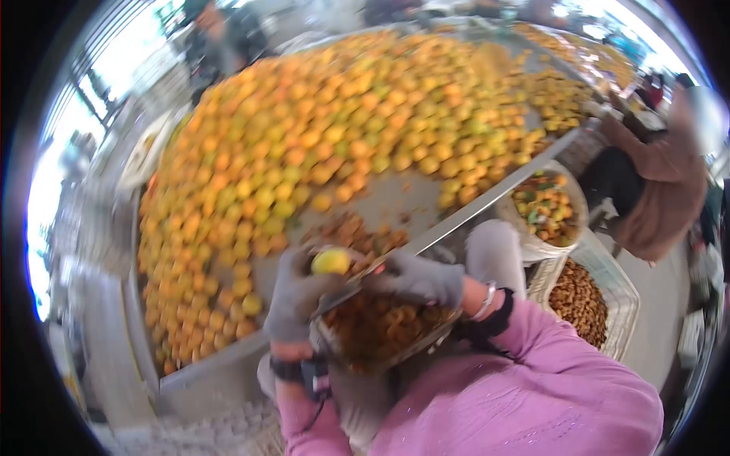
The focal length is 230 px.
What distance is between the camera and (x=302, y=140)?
19.04 inches

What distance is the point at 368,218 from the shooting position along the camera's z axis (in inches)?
19.44

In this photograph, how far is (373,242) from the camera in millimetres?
455

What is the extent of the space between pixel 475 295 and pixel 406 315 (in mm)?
291

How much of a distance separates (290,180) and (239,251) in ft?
0.656

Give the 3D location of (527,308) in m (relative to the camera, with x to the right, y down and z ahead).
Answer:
(0.210, 0.115, 0.282)

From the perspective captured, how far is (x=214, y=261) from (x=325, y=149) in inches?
14.87

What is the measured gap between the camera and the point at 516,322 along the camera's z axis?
0.908 ft

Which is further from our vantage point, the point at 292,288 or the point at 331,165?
the point at 331,165

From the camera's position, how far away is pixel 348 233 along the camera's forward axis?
0.463 m

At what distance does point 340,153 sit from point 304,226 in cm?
18.2

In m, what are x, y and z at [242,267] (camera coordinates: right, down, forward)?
(-0.312, 0.084, 0.445)

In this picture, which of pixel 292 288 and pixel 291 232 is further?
pixel 291 232

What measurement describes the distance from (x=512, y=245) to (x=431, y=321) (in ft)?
0.966

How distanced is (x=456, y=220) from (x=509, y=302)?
197mm

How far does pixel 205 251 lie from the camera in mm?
449

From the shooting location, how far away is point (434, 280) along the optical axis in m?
0.293

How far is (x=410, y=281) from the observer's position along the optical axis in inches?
11.44

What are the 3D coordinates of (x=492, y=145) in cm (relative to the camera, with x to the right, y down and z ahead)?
(26.9, -21.0, 50.6)

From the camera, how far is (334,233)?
464 millimetres
